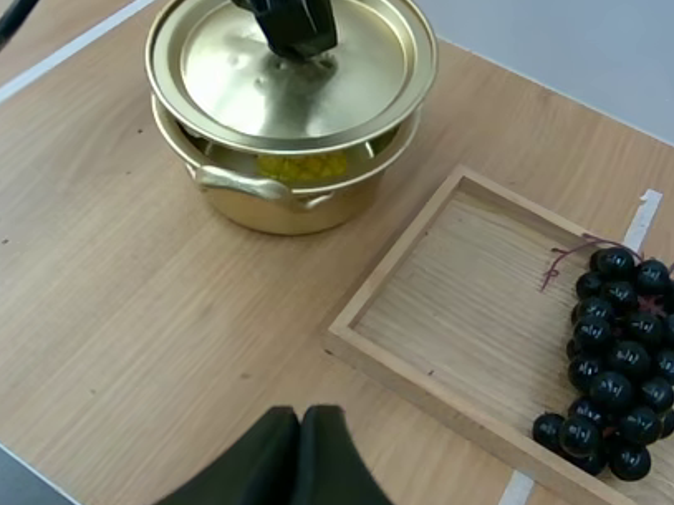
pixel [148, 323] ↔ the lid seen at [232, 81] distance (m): 0.148
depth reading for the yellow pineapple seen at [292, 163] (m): 0.355
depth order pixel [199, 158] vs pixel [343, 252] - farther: pixel [343, 252]
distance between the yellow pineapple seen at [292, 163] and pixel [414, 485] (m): 0.186
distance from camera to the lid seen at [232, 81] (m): 0.362
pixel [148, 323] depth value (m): 0.384
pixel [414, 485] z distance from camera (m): 0.336
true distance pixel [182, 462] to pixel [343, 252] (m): 0.162
